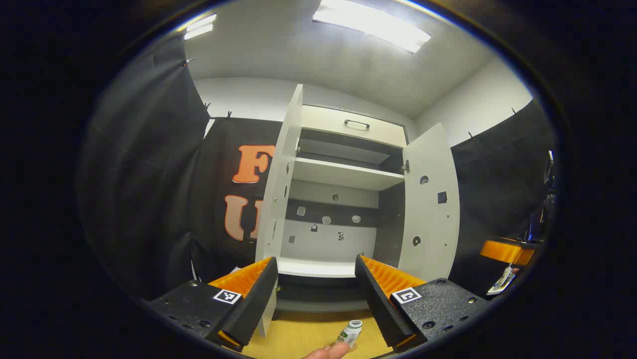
How far does the camera sit from pixel column 336, row 162?
A: 0.298 metres B: 0.495 metres C: 1.369 metres D: 0.823 metres
Answer:
D: 0.823 metres
Depth reading at pixel column 438, row 124?
A: 0.185 metres B: 0.403 metres C: 0.878 metres
Answer:
B: 0.403 metres
Estimate the camera's range to the cabinet located at column 343, row 174.
A: 0.298 metres B: 0.647 metres
Answer:
B: 0.647 metres
distance camera pixel column 411, row 266
A: 1.948 metres B: 0.899 metres C: 4.220 metres D: 0.415 metres
Answer:
D: 0.415 metres
Camera-wise, pixel column 192, row 212 or pixel column 418, row 98, which is closer?
A: pixel column 418, row 98 B: pixel column 192, row 212
Answer:
B: pixel column 192, row 212
For this photo, is pixel column 328, row 77 or pixel column 418, row 257 closer to the camera?
A: pixel column 418, row 257 B: pixel column 328, row 77
Answer:
A: pixel column 418, row 257
